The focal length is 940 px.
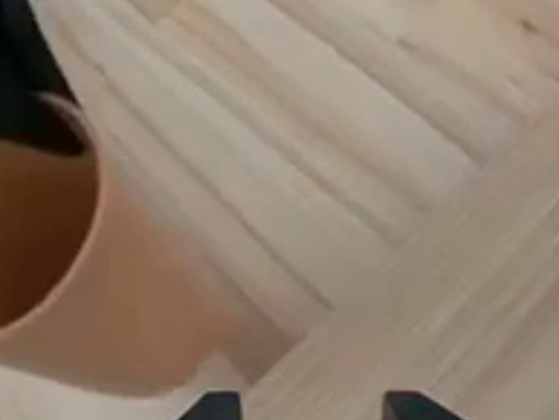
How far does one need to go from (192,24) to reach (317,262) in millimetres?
157

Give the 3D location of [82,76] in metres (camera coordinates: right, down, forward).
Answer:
(-0.109, -0.073, 0.516)

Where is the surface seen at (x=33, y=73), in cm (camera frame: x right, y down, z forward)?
(-7.4, -4.1, 28.2)

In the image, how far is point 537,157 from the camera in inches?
15.05

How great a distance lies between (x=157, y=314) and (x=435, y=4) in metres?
0.231

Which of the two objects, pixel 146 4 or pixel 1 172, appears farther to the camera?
pixel 146 4

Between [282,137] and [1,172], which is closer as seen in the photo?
[1,172]

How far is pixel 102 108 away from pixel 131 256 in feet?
0.735

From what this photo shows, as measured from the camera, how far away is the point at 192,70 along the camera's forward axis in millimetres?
498

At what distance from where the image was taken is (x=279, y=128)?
0.470 metres

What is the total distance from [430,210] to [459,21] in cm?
9.9

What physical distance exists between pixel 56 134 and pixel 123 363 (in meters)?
0.085

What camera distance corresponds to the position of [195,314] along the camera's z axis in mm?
396

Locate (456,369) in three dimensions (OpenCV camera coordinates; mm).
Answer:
(67, 61, 358)

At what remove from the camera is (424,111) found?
45.3cm

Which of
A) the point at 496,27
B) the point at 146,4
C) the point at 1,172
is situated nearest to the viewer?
the point at 1,172

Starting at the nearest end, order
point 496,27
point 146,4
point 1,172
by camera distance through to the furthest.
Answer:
point 1,172
point 496,27
point 146,4

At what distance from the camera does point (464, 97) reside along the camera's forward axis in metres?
0.450

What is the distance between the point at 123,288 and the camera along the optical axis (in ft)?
0.968

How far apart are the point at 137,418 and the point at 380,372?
0.129 m

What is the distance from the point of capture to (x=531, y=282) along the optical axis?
0.363m

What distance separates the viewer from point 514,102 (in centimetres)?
44.2
